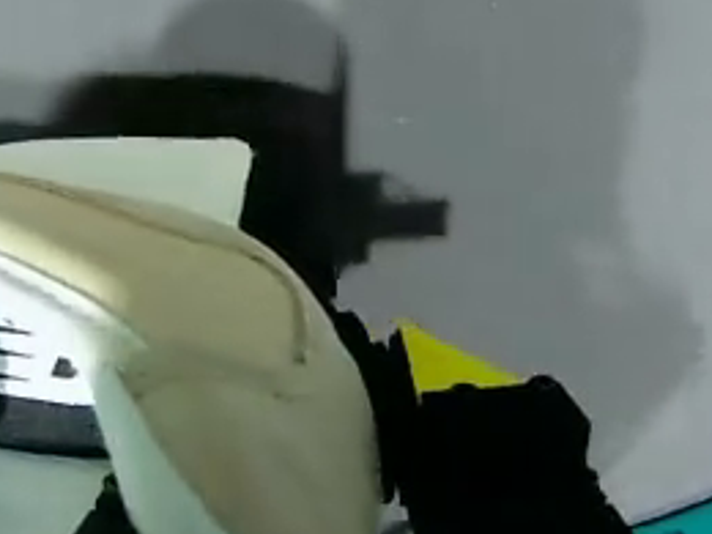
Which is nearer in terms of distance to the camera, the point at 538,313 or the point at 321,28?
the point at 321,28

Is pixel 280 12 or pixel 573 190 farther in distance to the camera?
pixel 573 190

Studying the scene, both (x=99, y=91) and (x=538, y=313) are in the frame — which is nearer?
(x=99, y=91)

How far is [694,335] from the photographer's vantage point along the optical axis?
257 mm

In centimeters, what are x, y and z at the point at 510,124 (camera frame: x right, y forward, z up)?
(6.0, 21.4, 5.3)

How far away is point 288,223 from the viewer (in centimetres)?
22.1

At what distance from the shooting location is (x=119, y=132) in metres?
0.20

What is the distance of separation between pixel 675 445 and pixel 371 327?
19.3 centimetres

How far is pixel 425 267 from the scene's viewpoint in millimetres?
231

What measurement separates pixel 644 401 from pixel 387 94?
20.1 centimetres

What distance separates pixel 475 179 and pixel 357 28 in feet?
0.24

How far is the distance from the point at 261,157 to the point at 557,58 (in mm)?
121

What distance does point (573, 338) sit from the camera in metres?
0.25

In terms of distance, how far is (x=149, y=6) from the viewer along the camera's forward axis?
189 millimetres

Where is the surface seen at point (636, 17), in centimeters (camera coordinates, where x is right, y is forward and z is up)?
(11.7, 20.2, 9.6)

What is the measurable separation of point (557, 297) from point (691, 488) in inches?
7.28

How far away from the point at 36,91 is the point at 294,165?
10.8 cm

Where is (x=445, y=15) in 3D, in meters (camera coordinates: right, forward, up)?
(0.033, 0.198, 0.092)

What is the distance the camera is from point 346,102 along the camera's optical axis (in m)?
0.21

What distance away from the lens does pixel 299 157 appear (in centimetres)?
21.2

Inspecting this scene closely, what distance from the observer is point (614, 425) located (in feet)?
0.89
